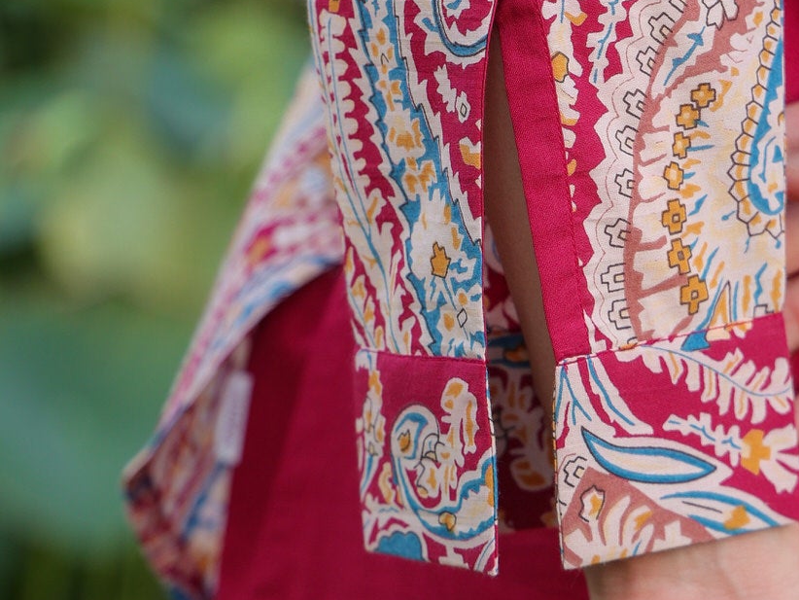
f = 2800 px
The 3D distance between pixel (587, 512) and the sleeve cuff at pixel (676, 441) comes to 1.2 in.
The 3D distance between pixel (683, 529) and pixel (259, 502) comes to 10.6 in.
Looking through the camera, the sleeve cuff at pixel (676, 441) is about 29.1 in away.
The z-distance from the camera to pixel (683, 529) is 29.1 in.
Pixel (587, 512) sits 28.9 in from the camera.
When pixel (259, 502) and pixel (620, 253) are compared by distance to the camera, the closer is pixel (620, 253).
